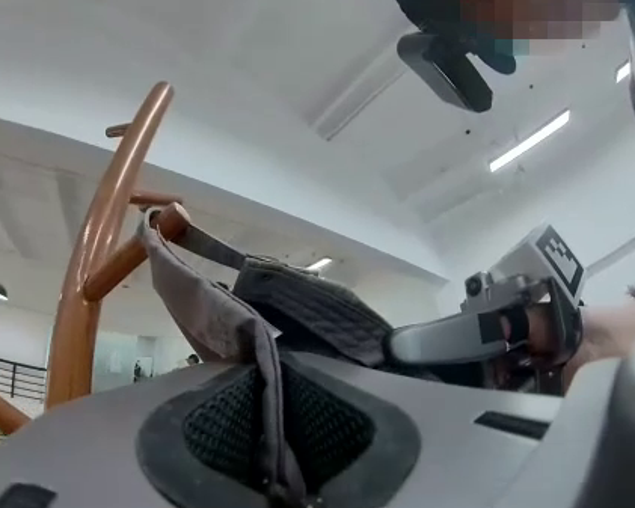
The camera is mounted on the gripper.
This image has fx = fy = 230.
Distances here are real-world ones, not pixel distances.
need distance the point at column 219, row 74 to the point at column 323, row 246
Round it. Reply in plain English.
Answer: The point at column 219, row 74 and the point at column 323, row 246 are 1.8 m apart.
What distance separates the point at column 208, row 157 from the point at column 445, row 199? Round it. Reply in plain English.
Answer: The segment joining the point at column 208, row 157 and the point at column 445, row 199 has a length of 3.8 m.
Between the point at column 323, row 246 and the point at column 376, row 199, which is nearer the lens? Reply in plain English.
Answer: Of the point at column 376, row 199 and the point at column 323, row 246, the shallower in depth is the point at column 323, row 246.
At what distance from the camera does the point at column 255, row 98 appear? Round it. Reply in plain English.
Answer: In this image, the depth of the point at column 255, row 98 is roughly 1.7 m.
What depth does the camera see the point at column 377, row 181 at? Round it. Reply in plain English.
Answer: The distance between the camera and the point at column 377, row 181 comes out to 2.9 m.
